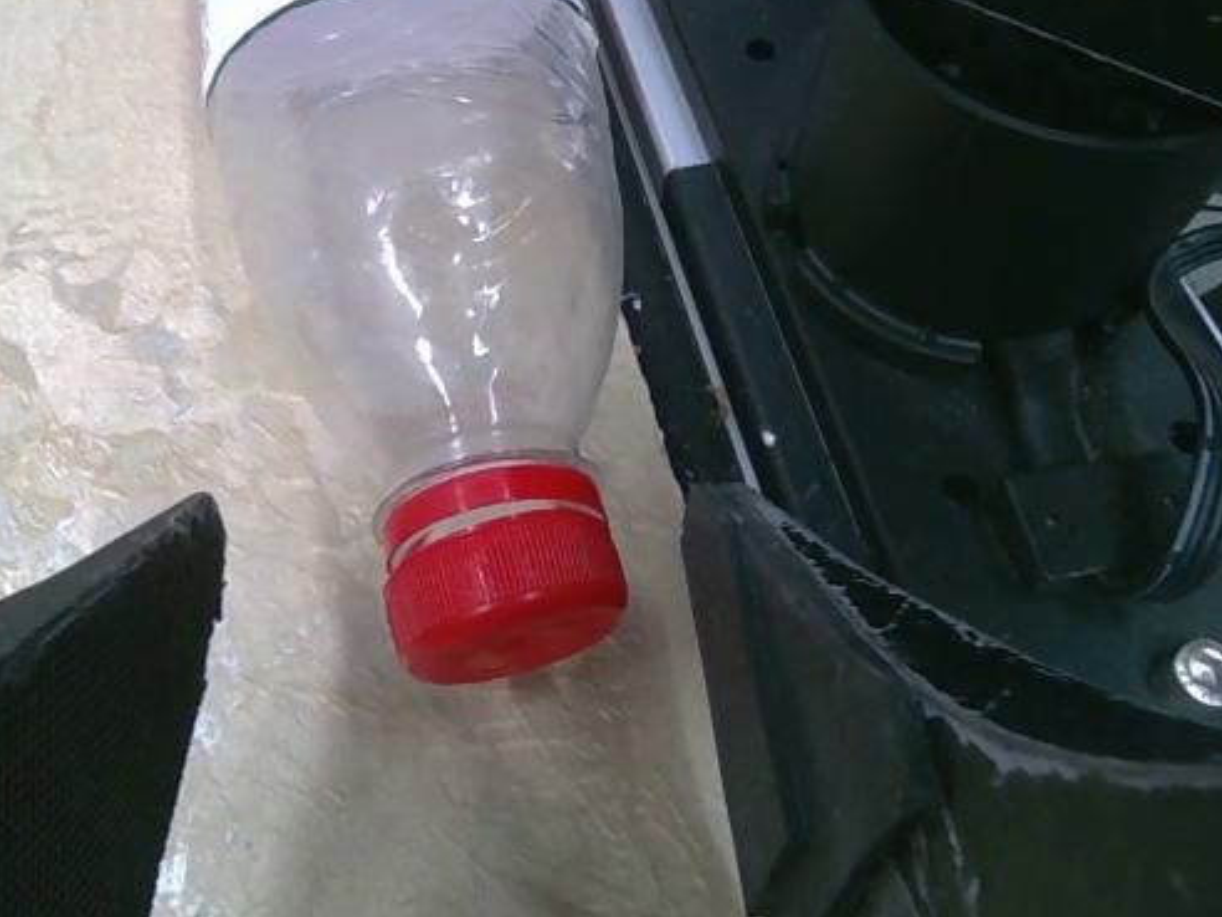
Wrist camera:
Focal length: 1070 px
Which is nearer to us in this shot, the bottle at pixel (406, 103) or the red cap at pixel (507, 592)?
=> The red cap
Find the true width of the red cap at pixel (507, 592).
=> ~3.0 cm
